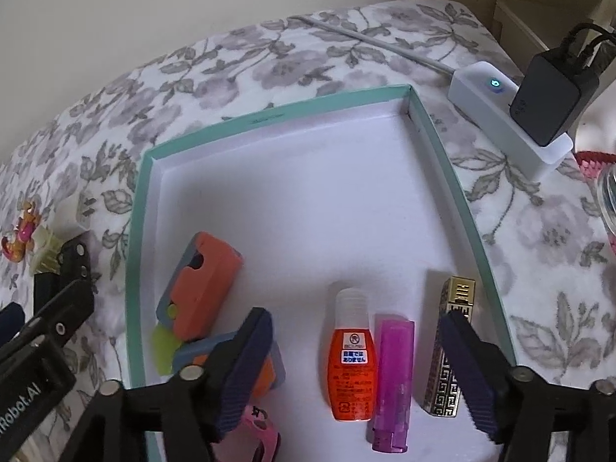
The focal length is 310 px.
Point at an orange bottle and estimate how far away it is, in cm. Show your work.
Pixel: (352, 353)
Endpoints: (329, 354), (375, 354)
Size in the image = 375 − 329 = 46 px
True size ≈ 2.4 cm
Distance from the camera = focal length × true size ÷ size in the image = 310 × 2.4 ÷ 46 = 16.2 cm
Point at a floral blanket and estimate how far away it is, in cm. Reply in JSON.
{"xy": [545, 241], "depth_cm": 19.3}
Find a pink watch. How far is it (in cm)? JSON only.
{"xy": [255, 418], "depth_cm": 13.6}
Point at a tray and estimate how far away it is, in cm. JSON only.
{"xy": [336, 192], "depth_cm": 21.4}
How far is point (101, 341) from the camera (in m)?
0.178
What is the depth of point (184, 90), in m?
0.279
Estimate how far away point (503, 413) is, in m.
0.060
